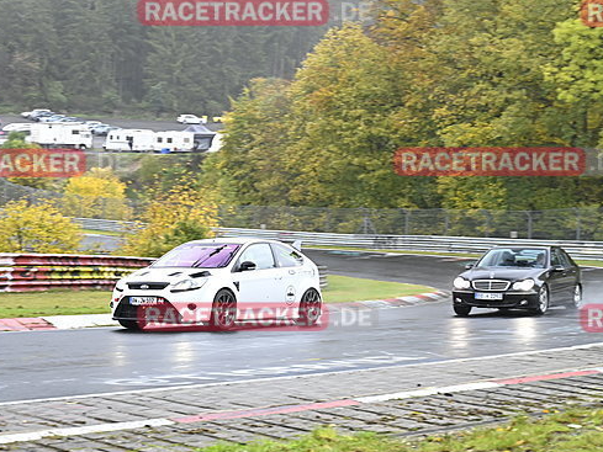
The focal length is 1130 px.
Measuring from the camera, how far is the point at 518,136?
62.2m

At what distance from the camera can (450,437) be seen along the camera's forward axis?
8.38 m

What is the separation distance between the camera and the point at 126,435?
8.41 meters

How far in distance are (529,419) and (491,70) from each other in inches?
2154

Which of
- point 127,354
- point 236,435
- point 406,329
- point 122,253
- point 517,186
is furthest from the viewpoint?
point 517,186

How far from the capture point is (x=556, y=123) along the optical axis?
60905 millimetres

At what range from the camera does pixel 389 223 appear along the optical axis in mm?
66318

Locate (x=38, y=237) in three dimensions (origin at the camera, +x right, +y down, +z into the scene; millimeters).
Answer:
(-7488, 319, 31990)

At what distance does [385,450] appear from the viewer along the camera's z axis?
7.83 m

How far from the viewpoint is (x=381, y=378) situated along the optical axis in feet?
40.6

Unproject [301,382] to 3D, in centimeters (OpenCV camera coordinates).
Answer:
(0, 165, 1198)

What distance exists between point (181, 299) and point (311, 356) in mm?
4104

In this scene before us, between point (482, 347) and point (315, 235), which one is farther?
point (315, 235)

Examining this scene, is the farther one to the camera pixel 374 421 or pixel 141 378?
pixel 141 378

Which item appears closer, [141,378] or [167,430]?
[167,430]

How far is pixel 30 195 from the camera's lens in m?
68.7

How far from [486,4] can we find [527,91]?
17.7 ft

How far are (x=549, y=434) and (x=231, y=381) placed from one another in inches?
176

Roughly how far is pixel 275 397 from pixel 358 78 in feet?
205

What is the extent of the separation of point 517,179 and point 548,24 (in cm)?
886

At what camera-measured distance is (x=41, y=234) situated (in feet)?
105

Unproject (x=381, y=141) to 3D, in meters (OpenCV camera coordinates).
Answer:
(5.22, -5.55, 73.80)

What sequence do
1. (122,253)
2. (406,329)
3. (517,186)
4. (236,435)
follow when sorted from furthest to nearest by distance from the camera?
(517,186) > (122,253) > (406,329) > (236,435)
